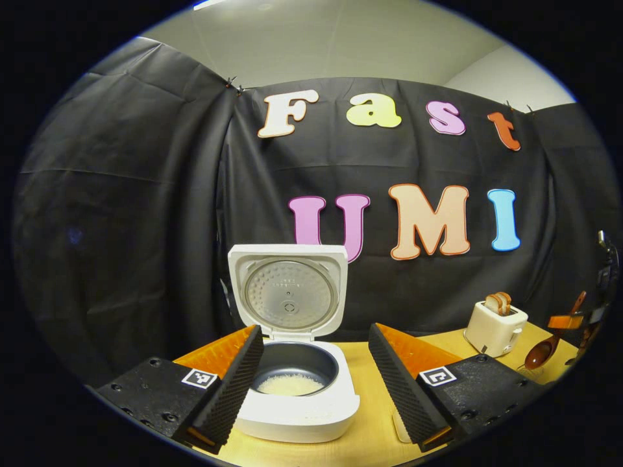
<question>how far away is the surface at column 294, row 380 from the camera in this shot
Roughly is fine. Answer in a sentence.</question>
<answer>The depth of the surface at column 294, row 380 is 363 mm.</answer>
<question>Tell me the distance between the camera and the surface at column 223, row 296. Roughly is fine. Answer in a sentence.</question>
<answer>The camera's distance to the surface at column 223, row 296 comes out to 789 mm.</answer>
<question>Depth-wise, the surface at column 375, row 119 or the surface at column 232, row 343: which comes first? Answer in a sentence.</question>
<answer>Of the surface at column 375, row 119 and the surface at column 232, row 343, the lower depth value goes to the surface at column 232, row 343.</answer>
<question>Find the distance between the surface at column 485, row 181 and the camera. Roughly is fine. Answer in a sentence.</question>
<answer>Looking through the camera, the surface at column 485, row 181 is about 640 mm away.</answer>
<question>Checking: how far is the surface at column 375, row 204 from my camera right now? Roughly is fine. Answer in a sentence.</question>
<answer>The distance from the camera to the surface at column 375, row 204 is 737 mm.</answer>
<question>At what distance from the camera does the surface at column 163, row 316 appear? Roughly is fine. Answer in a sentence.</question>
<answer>The distance from the camera to the surface at column 163, row 316 is 487 mm.</answer>
